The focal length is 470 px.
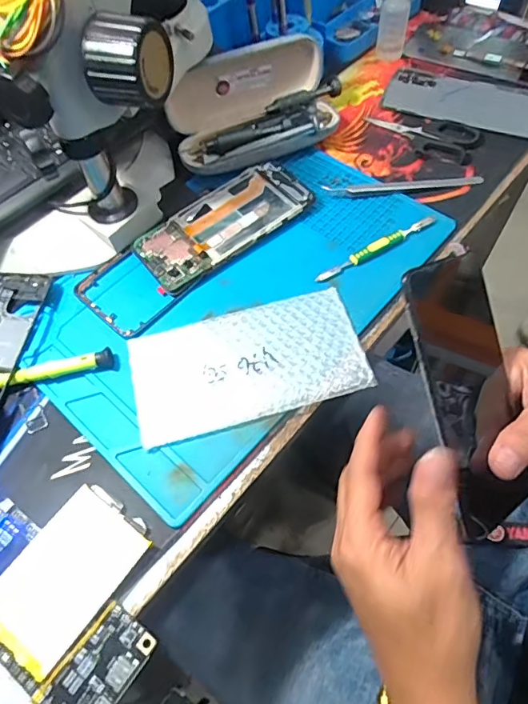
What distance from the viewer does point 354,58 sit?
0.537 m

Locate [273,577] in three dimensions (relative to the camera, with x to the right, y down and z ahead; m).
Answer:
(0.009, 0.227, 0.475)

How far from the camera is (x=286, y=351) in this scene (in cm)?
35.4

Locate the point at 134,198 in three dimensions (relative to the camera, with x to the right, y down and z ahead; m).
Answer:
(-0.115, -0.137, 0.420)

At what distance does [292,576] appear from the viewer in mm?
478

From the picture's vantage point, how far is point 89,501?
12.12 inches

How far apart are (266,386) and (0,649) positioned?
22.5 cm

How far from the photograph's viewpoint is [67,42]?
0.949 feet

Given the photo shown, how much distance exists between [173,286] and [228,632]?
0.318 metres

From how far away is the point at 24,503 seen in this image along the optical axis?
0.316 m

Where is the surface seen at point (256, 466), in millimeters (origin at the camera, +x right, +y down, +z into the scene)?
(-5, 79, 327)

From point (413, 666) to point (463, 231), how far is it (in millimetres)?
333

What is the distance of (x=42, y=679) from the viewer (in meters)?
0.262

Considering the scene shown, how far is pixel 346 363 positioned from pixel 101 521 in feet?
0.649

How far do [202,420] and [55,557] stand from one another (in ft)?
0.407

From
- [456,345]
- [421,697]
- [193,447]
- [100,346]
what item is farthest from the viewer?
[456,345]

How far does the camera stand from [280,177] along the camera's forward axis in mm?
430

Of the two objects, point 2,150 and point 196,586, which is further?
point 196,586

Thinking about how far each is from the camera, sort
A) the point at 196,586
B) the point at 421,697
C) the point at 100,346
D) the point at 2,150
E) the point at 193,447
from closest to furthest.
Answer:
the point at 421,697
the point at 193,447
the point at 100,346
the point at 2,150
the point at 196,586

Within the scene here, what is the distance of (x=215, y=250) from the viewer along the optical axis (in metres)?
0.404

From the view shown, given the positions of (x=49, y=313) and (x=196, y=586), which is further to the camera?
(x=196, y=586)

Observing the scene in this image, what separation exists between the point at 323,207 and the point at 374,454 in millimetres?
243
